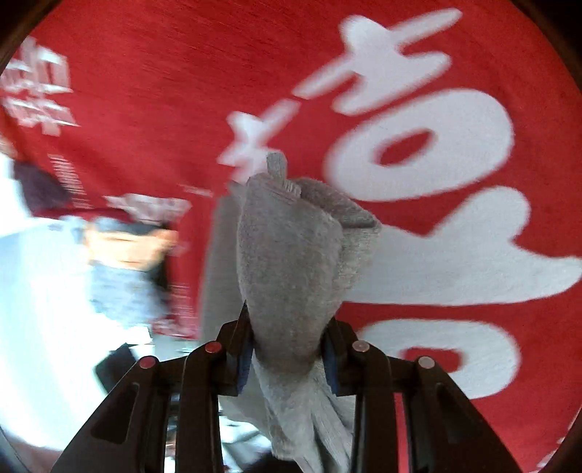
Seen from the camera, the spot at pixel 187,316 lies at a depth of 75.0 centimeters.
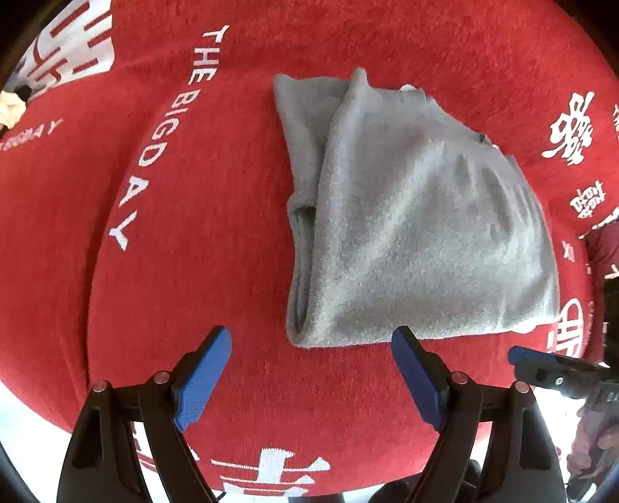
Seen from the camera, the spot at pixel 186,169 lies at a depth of 16.8 centimeters.
